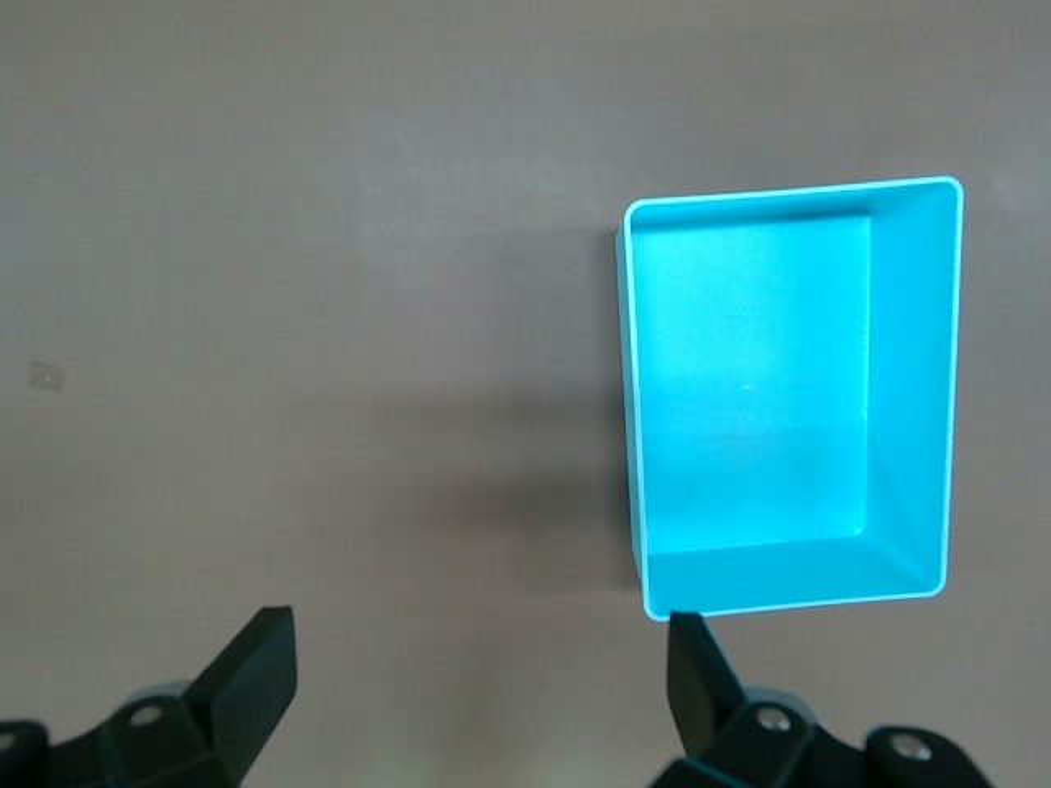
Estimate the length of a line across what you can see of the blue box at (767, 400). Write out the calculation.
Actual size ~ 24.6 cm
Opposite edges: (626, 408), (953, 390)
Size in pixels = sqrt((953 - 626)**2 + (408 - 390)**2) = 327 px
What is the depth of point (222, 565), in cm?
58.6
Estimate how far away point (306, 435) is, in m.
0.566
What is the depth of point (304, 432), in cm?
56.5
